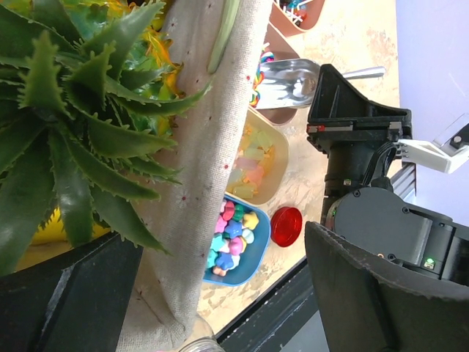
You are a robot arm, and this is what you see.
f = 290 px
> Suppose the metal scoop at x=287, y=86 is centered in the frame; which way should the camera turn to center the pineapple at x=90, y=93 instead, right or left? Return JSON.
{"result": "left"}
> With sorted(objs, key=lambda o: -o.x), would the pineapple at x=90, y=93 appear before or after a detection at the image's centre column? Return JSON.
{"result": "after"}
